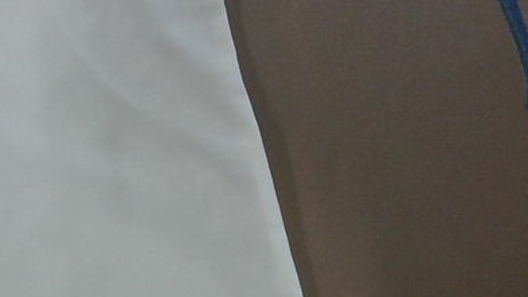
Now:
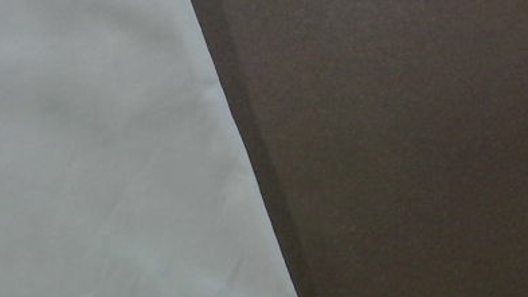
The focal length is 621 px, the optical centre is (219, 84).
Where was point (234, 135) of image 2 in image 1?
[292, 271]
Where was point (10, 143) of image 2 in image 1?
[118, 246]
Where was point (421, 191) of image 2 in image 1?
out of view
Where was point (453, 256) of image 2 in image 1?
out of view
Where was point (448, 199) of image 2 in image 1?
out of view
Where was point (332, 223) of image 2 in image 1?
out of view
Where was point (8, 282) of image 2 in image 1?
out of view
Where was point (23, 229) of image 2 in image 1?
out of view
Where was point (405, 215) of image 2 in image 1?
out of view
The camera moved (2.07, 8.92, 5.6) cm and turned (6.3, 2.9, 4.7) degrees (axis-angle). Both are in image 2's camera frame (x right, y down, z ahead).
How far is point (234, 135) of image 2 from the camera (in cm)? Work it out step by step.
In image 1: (292, 271)
Lens distortion: small
With the camera's turn undone = (292, 271) rotated by (-6.3, -2.9, -4.7) degrees = (281, 341)
Disparity in y = 341 - 135 = 206 px
Pixels from centre = 341 - 84 = 257 px
Depth = (focal length * move down - pixels from centre * move ahead) / disparity = (621 * 8.92 - 257 * 5.6) / 206 = (5539.32 - 1439.2) / 206 = 4100.12 / 206 = 19.9 cm
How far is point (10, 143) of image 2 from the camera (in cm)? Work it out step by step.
In image 1: (118, 246)
Lens distortion: small
With the camera's turn undone = (118, 246) rotated by (-6.3, -2.9, -4.7) degrees = (98, 333)
Disparity in y = 333 - 143 = 190 px
Pixels from centre = 333 - 84 = 249 px
Depth = (focal length * move down - pixels from centre * move ahead) / disparity = (621 * 8.92 - 249 * 5.6) / 190 = (5539.32 - 1394.4) / 190 = 4144.92 / 190 = 21.8 cm
